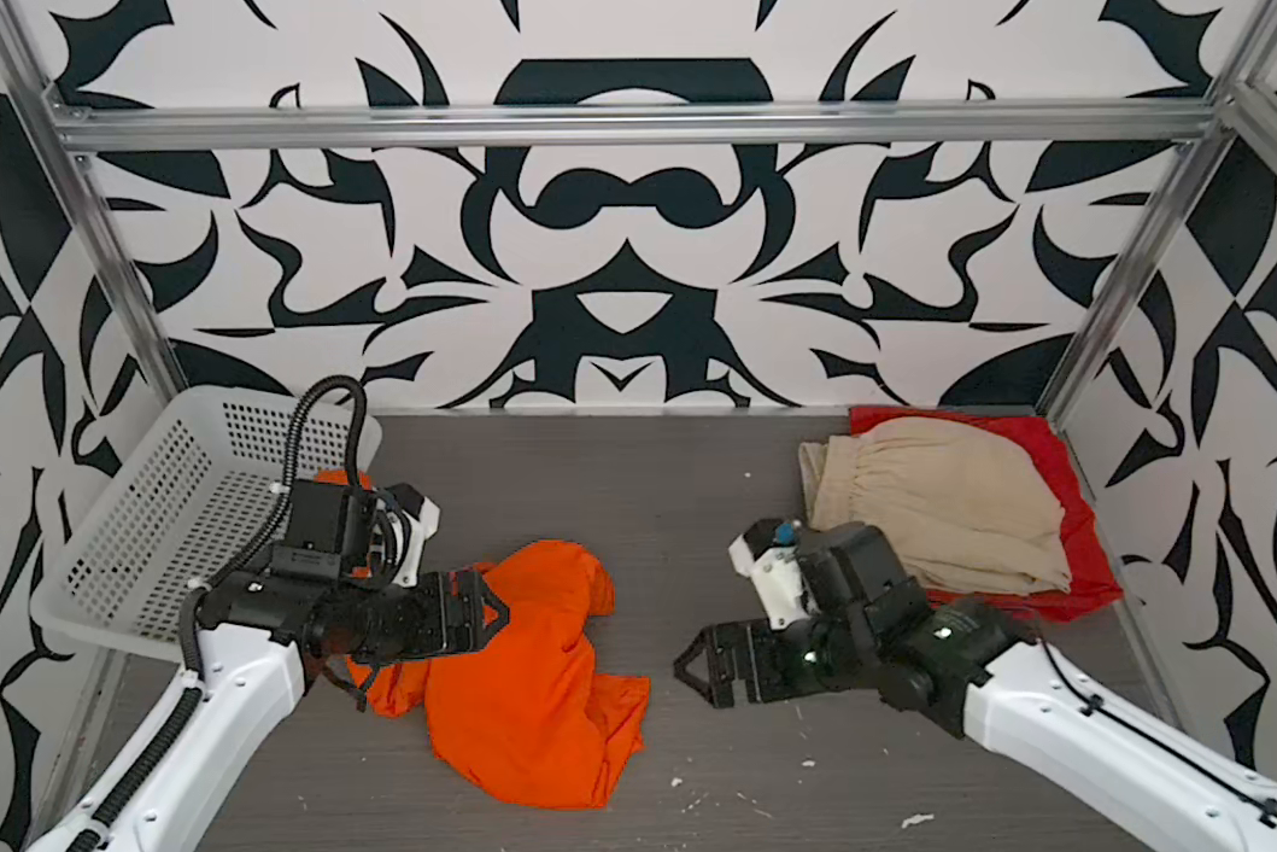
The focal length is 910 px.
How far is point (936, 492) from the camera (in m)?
1.062
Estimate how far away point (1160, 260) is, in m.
1.071
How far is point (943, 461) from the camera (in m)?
1.085
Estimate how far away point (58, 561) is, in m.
0.972
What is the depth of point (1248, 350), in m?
0.931
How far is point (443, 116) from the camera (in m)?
0.969
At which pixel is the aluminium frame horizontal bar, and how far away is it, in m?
(953, 110), 0.974 m
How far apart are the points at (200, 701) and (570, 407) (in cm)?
84.0
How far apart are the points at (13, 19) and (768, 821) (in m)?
1.059
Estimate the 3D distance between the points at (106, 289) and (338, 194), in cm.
31.1
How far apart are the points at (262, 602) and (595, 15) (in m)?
0.659
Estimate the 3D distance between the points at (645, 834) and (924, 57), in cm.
82.7
